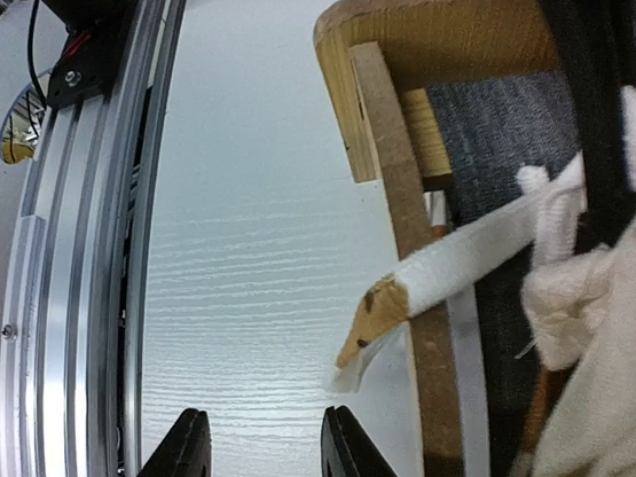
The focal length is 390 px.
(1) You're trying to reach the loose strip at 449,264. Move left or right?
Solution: right
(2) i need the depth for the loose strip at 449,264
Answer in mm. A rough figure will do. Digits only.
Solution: 77
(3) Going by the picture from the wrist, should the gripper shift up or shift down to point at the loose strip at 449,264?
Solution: up
